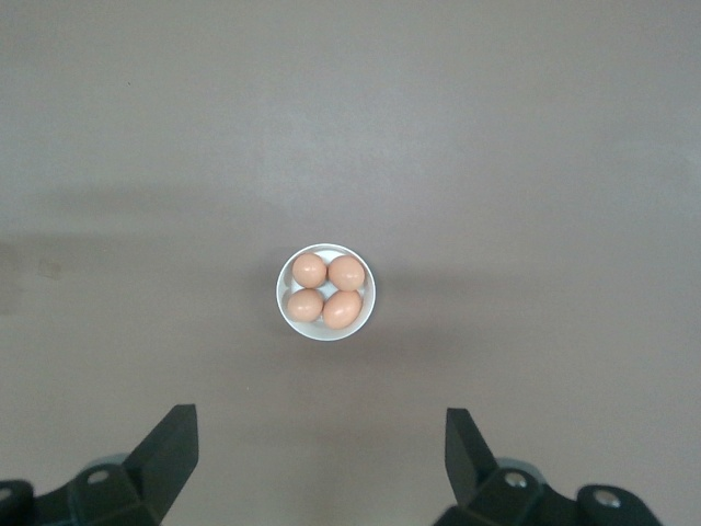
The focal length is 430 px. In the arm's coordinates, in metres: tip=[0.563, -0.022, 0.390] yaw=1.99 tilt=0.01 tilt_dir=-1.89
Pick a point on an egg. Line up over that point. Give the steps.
Egg: pixel (342, 309)
Where the gripper would land: (342, 283)
Offset right in the picture ≈ -0.002 m
Offset up in the picture ≈ -0.033 m
Picture right, in the arm's axes = (cos(yaw), sin(yaw)) = (cos(1.99), sin(1.99)) = (-0.407, 0.913)
Picture up, in the arm's axes = (-sin(yaw), cos(yaw)) = (-0.913, -0.407)
Move = offset right · picture right + offset up · picture up = -0.002 · (-0.407, 0.913) + (-0.033) · (-0.913, -0.407) = (0.031, 0.012) m
New position = tip + move = (0.563, -0.022) + (0.031, 0.012) = (0.594, -0.010) m
Length of the move = √(0.031² + 0.012²) = 0.033 m
Lined up before moving (within 0.02 m)? 0.033 ≥ 0.02, so no
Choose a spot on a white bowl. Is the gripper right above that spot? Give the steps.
White bowl: pixel (312, 329)
Where the gripper would land: (342, 283)
Offset right in the picture ≈ -0.039 m
Offset up in the picture ≈ -0.058 m
Picture right, in the arm's axes = (cos(yaw), sin(yaw)) = (cos(1.99), sin(1.99)) = (-0.407, 0.913)
Picture up, in the arm's axes = (-sin(yaw), cos(yaw)) = (-0.913, -0.407)
Move = offset right · picture right + offset up · picture up = -0.039 · (-0.407, 0.913) + (-0.058) · (-0.913, -0.407) = (0.069, -0.012) m
New position = tip + move = (0.563, -0.022) + (0.069, -0.012) = (0.632, -0.034) m
Length of the move = √(0.069² + (-0.012)²) = 0.070 m
Lined up (within 0.02 m)? 0.070 ≥ 0.02, so no
